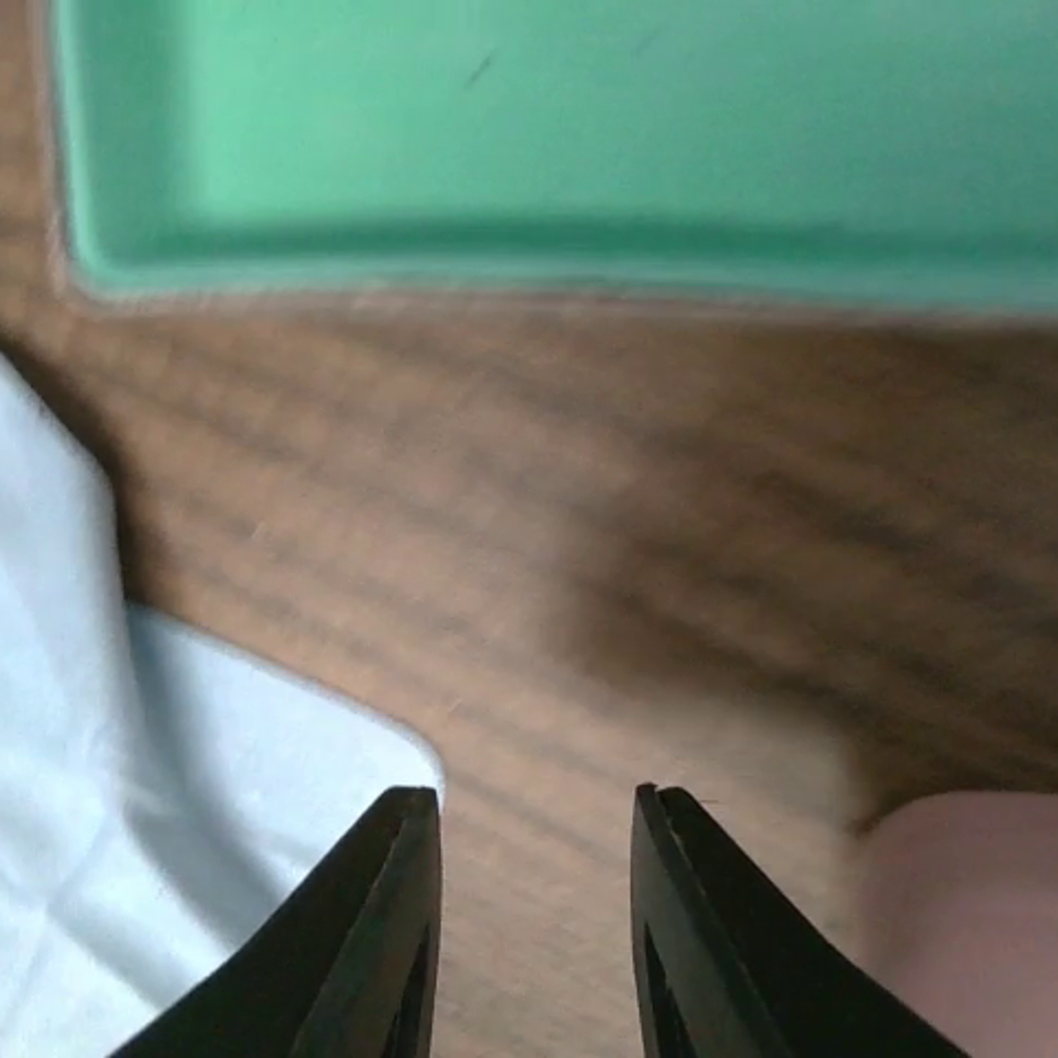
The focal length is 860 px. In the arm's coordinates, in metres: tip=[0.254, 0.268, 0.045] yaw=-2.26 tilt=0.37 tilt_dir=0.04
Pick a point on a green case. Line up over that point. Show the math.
Green case: at (909, 155)
Where the gripper would land: (587, 731)
Offset right in the picture ≈ 0.038 m
Offset up in the picture ≈ 0.077 m
Picture right, in the arm's axes = (cos(yaw), sin(yaw)) = (cos(-2.26), sin(-2.26)) = (-0.636, -0.772)
Picture up, in the arm's axes = (-sin(yaw), cos(yaw)) = (0.772, -0.636)
Move = offset right · picture right + offset up · picture up = 0.038 · (-0.636, -0.772) + 0.077 · (0.772, -0.636) = (0.035, -0.078) m
New position = tip + move = (0.254, 0.268) + (0.035, -0.078) = (0.289, 0.190) m
Length of the move = √(0.035² + (-0.078)²) = 0.085 m
Lined up before moving (within 0.02 m)? 0.085 ≥ 0.02, so no
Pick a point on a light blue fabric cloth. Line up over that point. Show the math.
Light blue fabric cloth: at (76, 792)
Where the gripper would land: (587, 731)
Offset right in the picture ≈ -0.089 m
Offset up in the picture ≈ -0.019 m
Picture right, in the arm's axes = (cos(yaw), sin(yaw)) = (cos(-2.26), sin(-2.26)) = (-0.636, -0.772)
Picture up, in the arm's axes = (-sin(yaw), cos(yaw)) = (0.772, -0.636)
Move = offset right · picture right + offset up · picture up = -0.089 · (-0.636, -0.772) + (-0.019) · (0.772, -0.636) = (0.042, 0.081) m
New position = tip + move = (0.254, 0.268) + (0.042, 0.081) = (0.296, 0.349) m
Length of the move = √(0.042² + 0.081²) = 0.091 m
Lined up before moving (within 0.02 m)? 0.091 ≥ 0.02, so no
